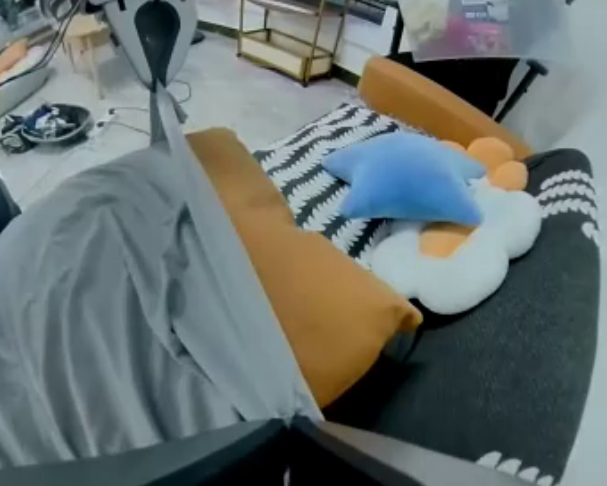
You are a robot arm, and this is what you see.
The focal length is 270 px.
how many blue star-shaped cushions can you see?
just one

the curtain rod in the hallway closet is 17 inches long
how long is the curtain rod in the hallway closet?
17 inches

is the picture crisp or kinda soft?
kinda soft and blurry

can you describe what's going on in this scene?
a gripper is holding up a piece of grey fabric next to a dark sofa with white patterns on it. there are cushions on the sofa, including a blue star and a white flower-like one, plus some orange-brown parts. behind it there's a pale floor with a gold-framed cart and a basket of stuff.

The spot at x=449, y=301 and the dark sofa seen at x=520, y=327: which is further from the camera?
the spot at x=449, y=301

